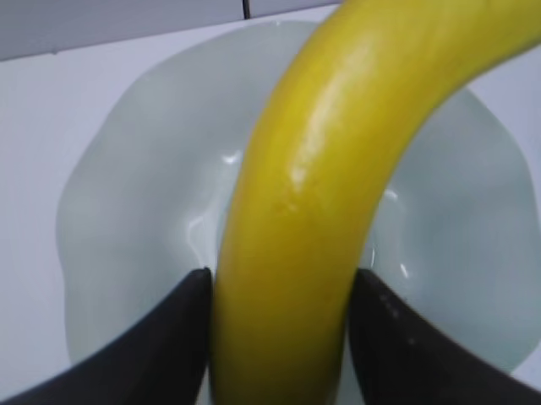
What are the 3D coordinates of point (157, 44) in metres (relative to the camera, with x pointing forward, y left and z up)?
(0.295, 0.080, 0.100)

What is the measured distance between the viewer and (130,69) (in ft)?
0.94

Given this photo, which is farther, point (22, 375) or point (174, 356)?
point (22, 375)

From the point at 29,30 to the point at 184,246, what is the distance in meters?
0.17

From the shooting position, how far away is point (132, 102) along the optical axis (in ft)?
0.70

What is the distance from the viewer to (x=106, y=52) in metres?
0.29

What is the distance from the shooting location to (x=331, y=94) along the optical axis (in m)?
0.09

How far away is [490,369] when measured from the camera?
71mm

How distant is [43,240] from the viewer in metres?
0.24

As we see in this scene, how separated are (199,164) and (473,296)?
0.16 m

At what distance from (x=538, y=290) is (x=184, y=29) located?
10.41 inches

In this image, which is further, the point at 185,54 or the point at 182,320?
the point at 185,54

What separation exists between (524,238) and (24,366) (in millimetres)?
253

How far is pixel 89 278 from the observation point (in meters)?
0.19

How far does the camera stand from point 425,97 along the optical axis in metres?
0.09

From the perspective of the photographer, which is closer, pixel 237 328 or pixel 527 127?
pixel 237 328

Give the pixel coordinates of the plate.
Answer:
(128, 212)

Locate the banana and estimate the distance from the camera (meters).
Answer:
(338, 169), 0.088 meters

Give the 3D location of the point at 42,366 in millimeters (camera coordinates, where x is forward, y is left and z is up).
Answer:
(218, 118, -94)
